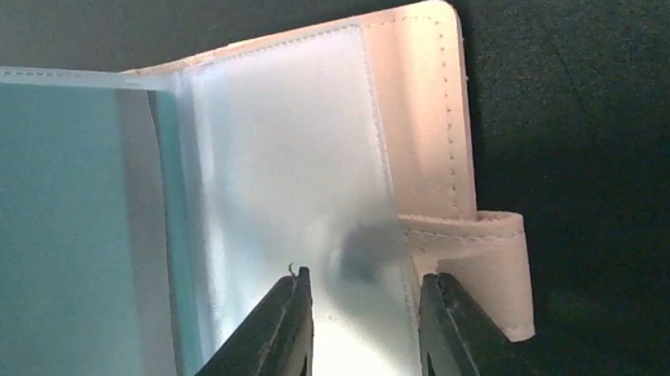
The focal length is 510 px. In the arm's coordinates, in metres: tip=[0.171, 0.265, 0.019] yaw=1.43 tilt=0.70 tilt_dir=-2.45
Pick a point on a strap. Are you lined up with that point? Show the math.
Strap: at (488, 267)
Going straight down, the gripper lands at: (378, 296)
Error right in the image: about 0.023 m
Error up in the image: about 0.009 m
Image right, in the arm's axes = (cos(yaw), sin(yaw)) = (cos(1.43), sin(1.43)) = (0.140, 0.990)
Image up, in the arm's axes = (-sin(yaw), cos(yaw)) = (-0.990, 0.140)
Move = error right * image right + error up * image up = 0.023 * (0.140, 0.990) + 0.009 * (-0.990, 0.140) = (-0.006, 0.024) m
Target = tip + move = (0.171, 0.265) + (-0.006, 0.024) = (0.165, 0.289) m
Length of the move = sqrt((-0.006)^2 + 0.024^2) = 0.025 m
Lined up (within 0.02 m)? 0.025 >= 0.02, so no
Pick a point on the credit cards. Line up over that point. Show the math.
Credit cards: at (46, 241)
Going straight down, the gripper lands at: (378, 296)
Error right in the image: about -0.052 m
Error up in the image: about 0.011 m
Image right, in the arm's axes = (cos(yaw), sin(yaw)) = (cos(1.43), sin(1.43)) = (0.140, 0.990)
Image up, in the arm's axes = (-sin(yaw), cos(yaw)) = (-0.990, 0.140)
Move = error right * image right + error up * image up = -0.052 * (0.140, 0.990) + 0.011 * (-0.990, 0.140) = (-0.018, -0.050) m
Target = tip + move = (0.171, 0.265) + (-0.018, -0.050) = (0.153, 0.215) m
Length of the move = sqrt((-0.018)^2 + (-0.050)^2) = 0.053 m
Lined up already (within 0.02 m)? 0.053 >= 0.02, so no
